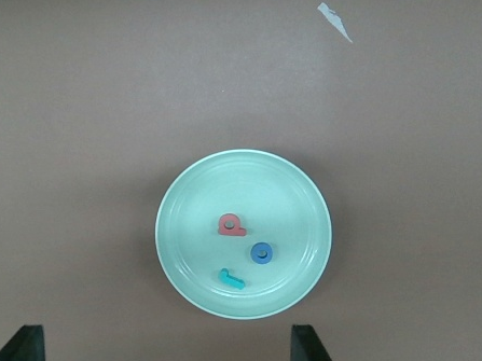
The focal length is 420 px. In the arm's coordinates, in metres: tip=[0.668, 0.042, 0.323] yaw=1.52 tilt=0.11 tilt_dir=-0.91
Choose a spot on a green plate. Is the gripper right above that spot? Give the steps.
Green plate: pixel (203, 195)
Spot straight below the gripper: (210, 184)
Gap right in the image ≈ -0.009 m
Gap up in the image ≈ -0.013 m
Image right, in the arm's axes = (cos(yaw), sin(yaw)) = (cos(1.52), sin(1.52)) = (0.051, 0.999)
Image up, in the arm's axes = (-sin(yaw), cos(yaw)) = (-0.999, 0.051)
Move = gap right × image right + gap up × image up = -0.009 × (0.051, 0.999) + (-0.013) × (-0.999, 0.051) = (0.013, -0.010) m
New position = tip + move = (0.668, 0.042) + (0.013, -0.010) = (0.681, 0.032) m
Length of the move = √(0.013² + (-0.010)²) = 0.016 m
Lined up (within 0.02 m)? 0.016 < 0.02, so yes
